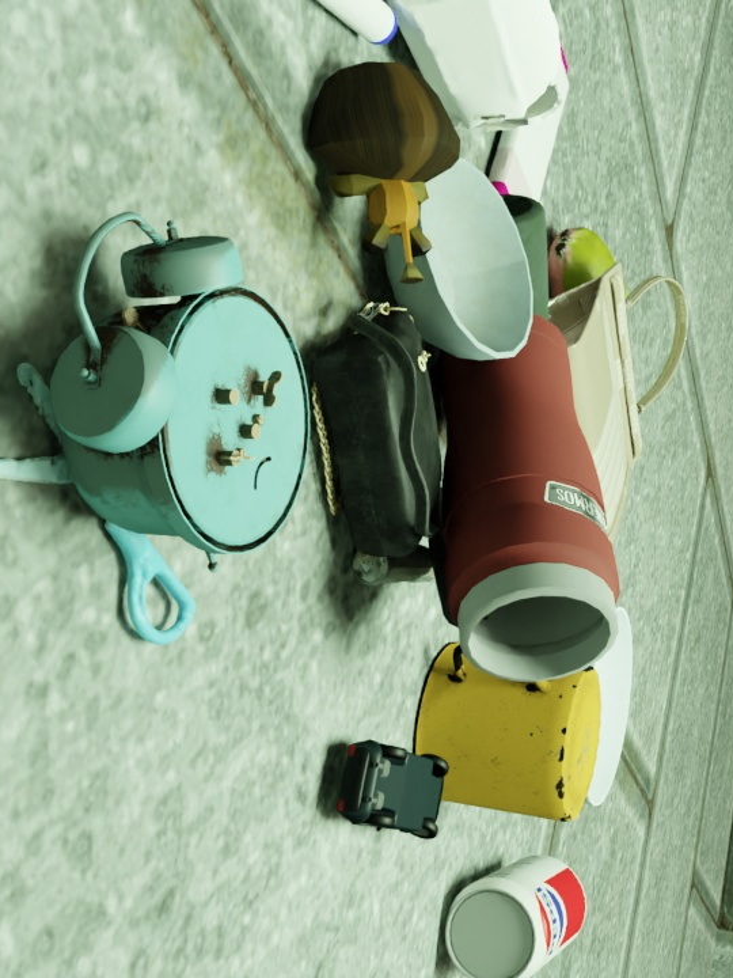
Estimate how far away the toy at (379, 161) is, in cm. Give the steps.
Edges: (321, 84), (432, 247)
True size parallel to the image plane: about 8.9 cm
Apparent size = sqrt((432 - 321)^2 + (247 - 84)^2) = 197 px
Focal length: about 1250 px
Depth = focal length * true size / apparent size = 1250 * 8.9 / 197 = 56.5 cm
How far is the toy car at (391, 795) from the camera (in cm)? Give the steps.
Edges: (340, 778), (442, 799)
True size parallel to the image plane: about 5.5 cm
Apparent size = sqrt((442 - 340)^2 + (799 - 778)^2) = 104 px
Depth = focal length * true size / apparent size = 1250 * 5.5 / 104 = 66.1 cm
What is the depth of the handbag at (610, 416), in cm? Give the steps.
Edges: (552, 297), (616, 530)
True size parallel to the image plane: about 17.5 cm
Apparent size = sqrt((616 - 552)^2 + (530 - 297)^2) = 242 px
Depth = focal length * true size / apparent size = 1250 * 17.5 / 242 = 90.4 cm
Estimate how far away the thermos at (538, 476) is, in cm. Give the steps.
Edges: (487, 360), (547, 679)
True size parallel to the image plane: about 17.3 cm
Apparent size = sqrt((547 - 487)^2 + (679 - 360)^2) = 325 px
Depth = focal length * true size / apparent size = 1250 * 17.3 / 325 = 66.5 cm
